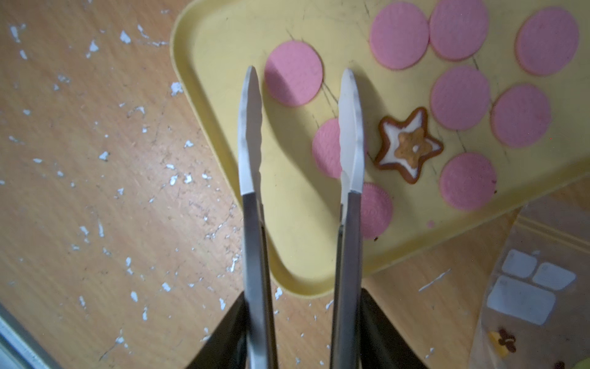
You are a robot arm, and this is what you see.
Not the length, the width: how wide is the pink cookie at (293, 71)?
approximately 4.4 centimetres
